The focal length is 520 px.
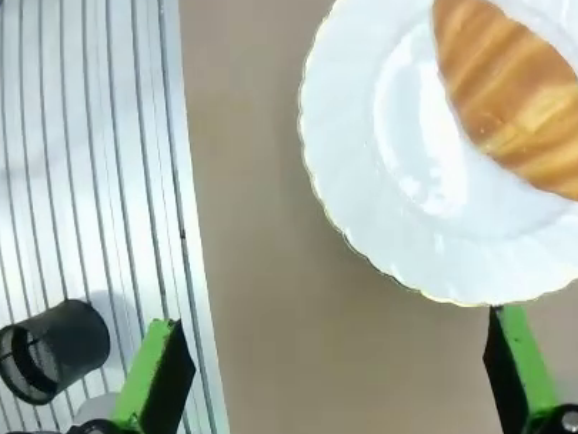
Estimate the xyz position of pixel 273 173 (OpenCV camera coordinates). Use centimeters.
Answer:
(-1.0, -2.7, 32.4)

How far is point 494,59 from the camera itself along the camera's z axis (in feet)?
0.831

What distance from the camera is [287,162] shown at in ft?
1.052

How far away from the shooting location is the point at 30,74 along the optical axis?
0.515m

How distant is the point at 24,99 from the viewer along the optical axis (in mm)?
519

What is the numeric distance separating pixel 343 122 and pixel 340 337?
136 mm

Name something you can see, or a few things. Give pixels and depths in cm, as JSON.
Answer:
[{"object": "bread", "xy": [520, 94], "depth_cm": 25.0}]

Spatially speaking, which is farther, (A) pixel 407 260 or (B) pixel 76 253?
(B) pixel 76 253

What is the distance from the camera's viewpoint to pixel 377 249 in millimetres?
300

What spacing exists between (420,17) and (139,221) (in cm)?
33.4

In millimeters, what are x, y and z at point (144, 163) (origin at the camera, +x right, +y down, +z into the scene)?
(-141, -52, 492)

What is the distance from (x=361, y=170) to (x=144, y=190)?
0.266 m

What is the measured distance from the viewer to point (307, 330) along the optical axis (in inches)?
12.95

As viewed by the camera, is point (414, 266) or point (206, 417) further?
point (206, 417)

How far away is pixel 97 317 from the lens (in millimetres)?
519

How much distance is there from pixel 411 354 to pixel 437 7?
21.3 centimetres

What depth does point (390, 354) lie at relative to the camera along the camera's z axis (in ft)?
1.049

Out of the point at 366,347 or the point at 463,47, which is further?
the point at 366,347
